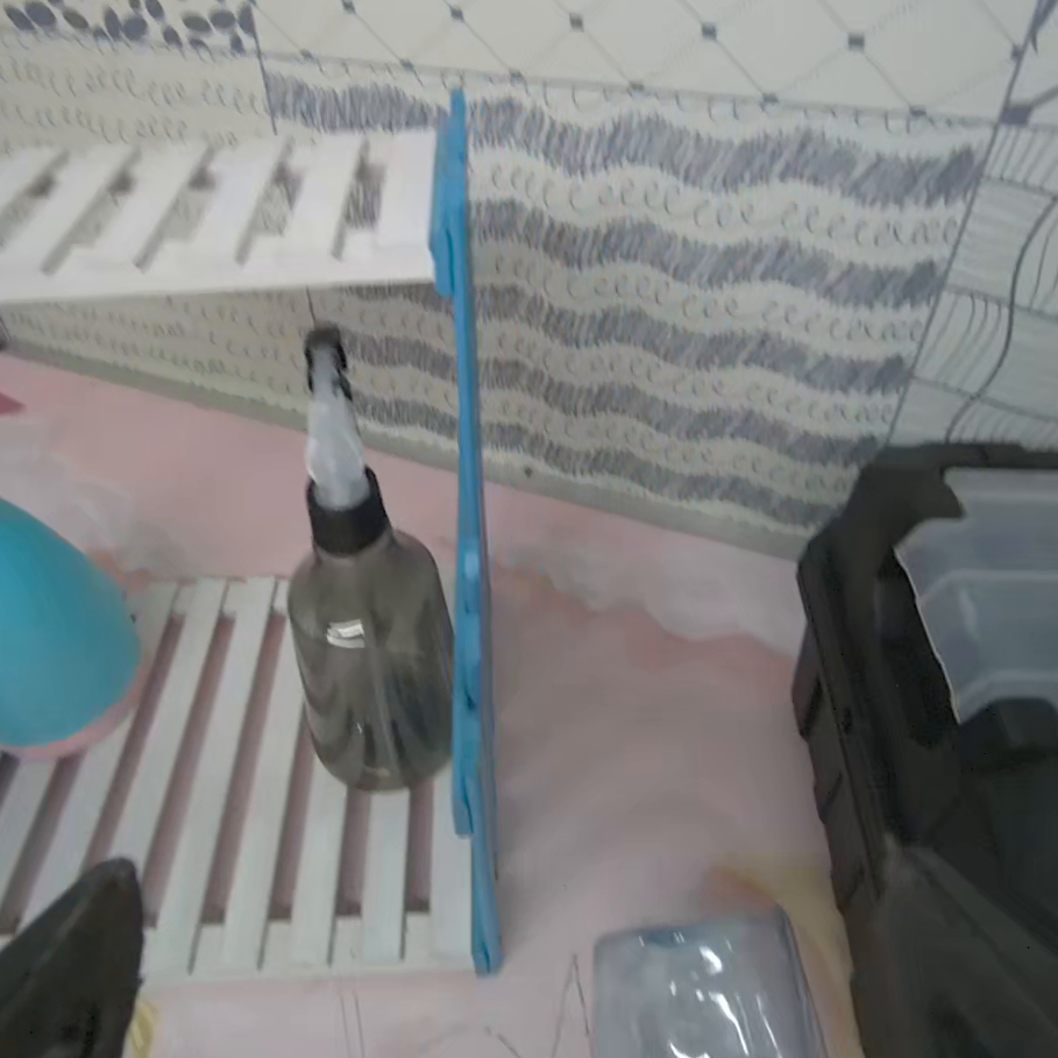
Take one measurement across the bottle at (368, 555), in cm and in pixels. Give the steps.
True size ≈ 5.4 cm
Edge pixels: (296, 569), (421, 546)
Size in pixels = √((421 − 296)² + (569 − 546)²) = 127 px
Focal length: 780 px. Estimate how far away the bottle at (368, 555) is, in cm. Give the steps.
Depth = focal length × true size / size in pixels = 780 × 5.4 / 127 = 33.2 cm
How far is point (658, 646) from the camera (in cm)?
47.6
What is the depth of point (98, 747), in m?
0.418
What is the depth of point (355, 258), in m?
0.258
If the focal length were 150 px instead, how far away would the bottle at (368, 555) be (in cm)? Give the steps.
Depth = focal length × true size / size in pixels = 150 × 5.4 / 127 = 6.4 cm
